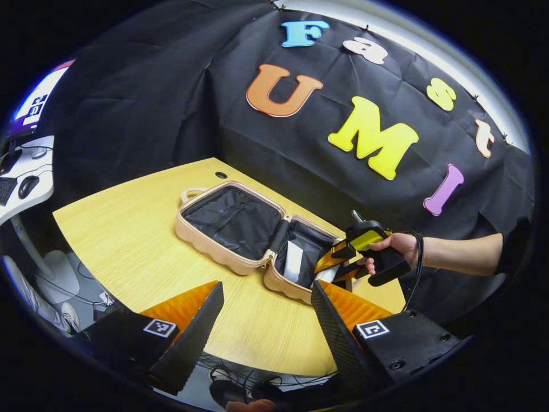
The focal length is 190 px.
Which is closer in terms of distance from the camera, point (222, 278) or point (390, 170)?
point (222, 278)

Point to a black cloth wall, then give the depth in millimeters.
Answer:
[148,114], 510 millimeters

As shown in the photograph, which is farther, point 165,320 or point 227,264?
point 227,264

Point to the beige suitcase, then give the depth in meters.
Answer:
(228,260), 0.312 meters

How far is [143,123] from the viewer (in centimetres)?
52.1

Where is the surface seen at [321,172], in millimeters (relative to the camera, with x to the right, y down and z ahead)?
(192, -155, 710)

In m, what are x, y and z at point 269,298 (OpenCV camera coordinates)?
(-0.009, 0.204, 0.311)

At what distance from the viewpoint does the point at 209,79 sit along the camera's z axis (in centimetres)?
57.3

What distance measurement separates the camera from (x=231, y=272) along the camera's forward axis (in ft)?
1.074

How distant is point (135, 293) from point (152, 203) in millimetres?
259

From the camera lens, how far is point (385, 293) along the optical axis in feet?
1.574

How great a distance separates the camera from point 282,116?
2.146 ft

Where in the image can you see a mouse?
(28,184)

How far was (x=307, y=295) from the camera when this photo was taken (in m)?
0.305

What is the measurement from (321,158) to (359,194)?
0.764 feet

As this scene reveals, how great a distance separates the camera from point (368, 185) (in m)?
0.677

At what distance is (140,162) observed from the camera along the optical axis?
627 millimetres

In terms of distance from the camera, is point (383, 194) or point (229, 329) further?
point (383, 194)

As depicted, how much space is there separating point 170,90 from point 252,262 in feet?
2.558

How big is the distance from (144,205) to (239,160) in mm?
505

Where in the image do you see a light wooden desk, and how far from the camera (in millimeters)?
(148, 252), 264 millimeters
